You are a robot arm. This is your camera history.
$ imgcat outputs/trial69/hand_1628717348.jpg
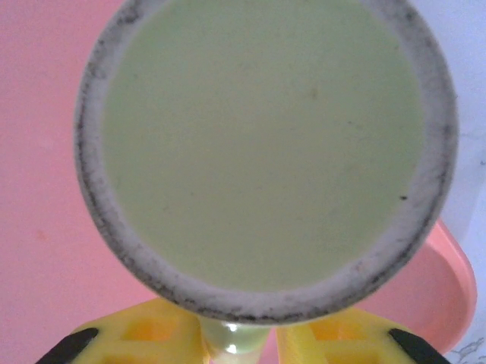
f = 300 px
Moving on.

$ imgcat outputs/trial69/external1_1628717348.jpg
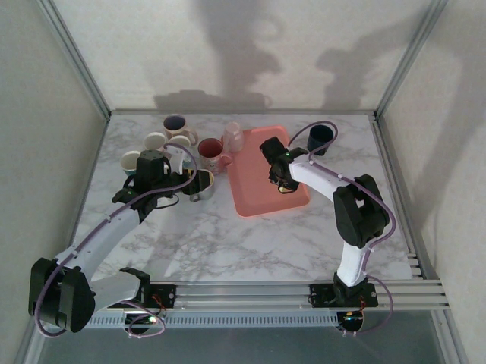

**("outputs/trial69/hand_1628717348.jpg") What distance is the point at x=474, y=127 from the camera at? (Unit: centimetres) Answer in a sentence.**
The range from the camera to the point at x=474, y=127 is 14.6 centimeters.

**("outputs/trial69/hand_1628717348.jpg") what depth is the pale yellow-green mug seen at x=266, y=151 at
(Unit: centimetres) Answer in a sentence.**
Measured from the camera, the pale yellow-green mug seen at x=266, y=151 is 5.7 centimeters away.

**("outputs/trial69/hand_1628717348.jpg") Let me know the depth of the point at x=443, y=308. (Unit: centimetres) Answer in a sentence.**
The distance from the camera to the point at x=443, y=308 is 14.3 centimeters.

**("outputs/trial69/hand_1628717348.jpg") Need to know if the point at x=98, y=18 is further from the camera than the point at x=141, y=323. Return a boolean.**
True

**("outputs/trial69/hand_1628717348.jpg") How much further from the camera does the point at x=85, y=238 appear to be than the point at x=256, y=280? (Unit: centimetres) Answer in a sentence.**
The depth offset of the point at x=85, y=238 relative to the point at x=256, y=280 is 9.6 centimeters.

